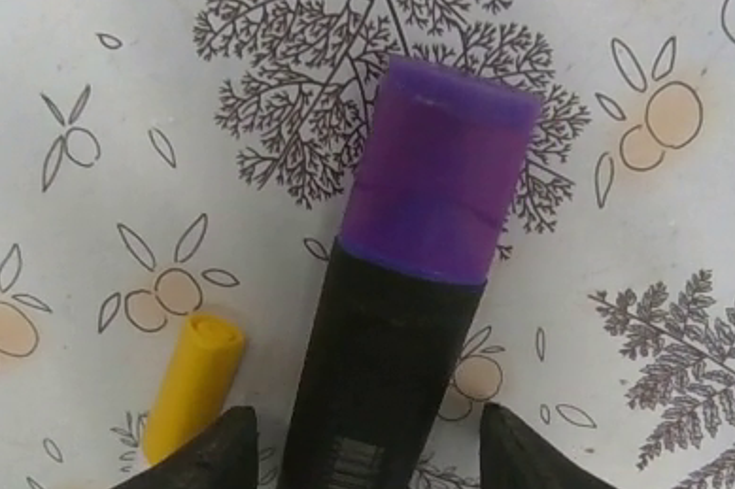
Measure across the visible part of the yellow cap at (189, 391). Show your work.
Actual size ≈ 1.2 cm
Edge pixels: (163, 382), (222, 404)
Size in the image = √((222 − 163)² + (404 − 382)²) = 63 px
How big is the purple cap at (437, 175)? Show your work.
Actual size ≈ 3.2 cm
Edge pixels: (409, 272), (466, 76)
Size in the image = √((466 − 409)² + (272 − 76)²) = 204 px
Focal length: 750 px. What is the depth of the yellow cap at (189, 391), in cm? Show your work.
Depth = focal length × actual size ÷ size in the image = 750 × 1.2 ÷ 63 = 14.3 cm
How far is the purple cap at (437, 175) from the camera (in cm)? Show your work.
Depth = focal length × actual size ÷ size in the image = 750 × 3.2 ÷ 204 = 11.8 cm
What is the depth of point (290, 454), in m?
0.144
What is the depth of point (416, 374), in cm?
13.3
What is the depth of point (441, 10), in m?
0.123
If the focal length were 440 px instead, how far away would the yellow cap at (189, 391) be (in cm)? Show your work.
Depth = focal length × actual size ÷ size in the image = 440 × 1.2 ÷ 63 = 8.4 cm
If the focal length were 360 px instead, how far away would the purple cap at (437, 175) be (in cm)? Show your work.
Depth = focal length × actual size ÷ size in the image = 360 × 3.2 ÷ 204 = 5.6 cm
